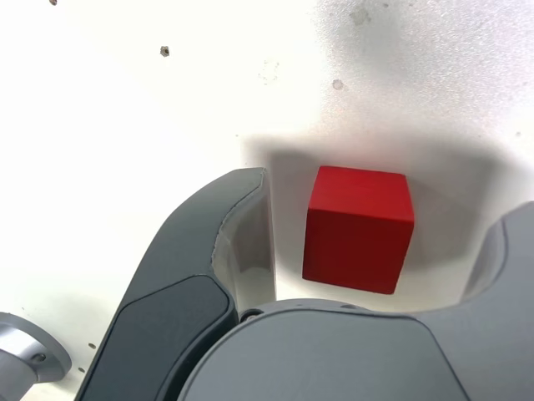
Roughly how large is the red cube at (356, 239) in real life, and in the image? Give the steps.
Real size ≈ 5.4 cm
Edges: (350, 287), (367, 170)
Apparent size = sqrt((367 - 350)^2 + (287 - 170)^2) = 118 px
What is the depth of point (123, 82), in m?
0.164
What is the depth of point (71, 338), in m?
0.332
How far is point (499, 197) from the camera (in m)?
0.146
